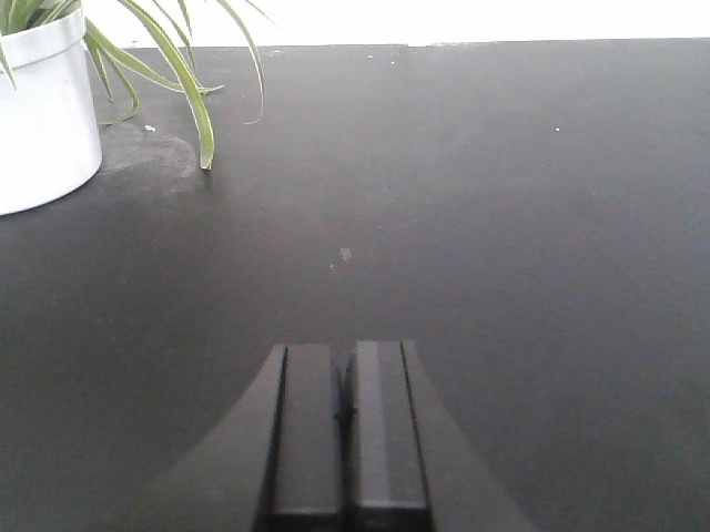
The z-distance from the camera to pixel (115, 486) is 0.235 m.
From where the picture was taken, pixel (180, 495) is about 0.071 m away.
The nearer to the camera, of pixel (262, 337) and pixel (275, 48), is pixel (262, 337).
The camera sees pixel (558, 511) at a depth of 0.225 m.
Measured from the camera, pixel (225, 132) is 0.540 m away.
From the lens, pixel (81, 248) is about 0.384 m away.
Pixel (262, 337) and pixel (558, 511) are 0.168 m apart.
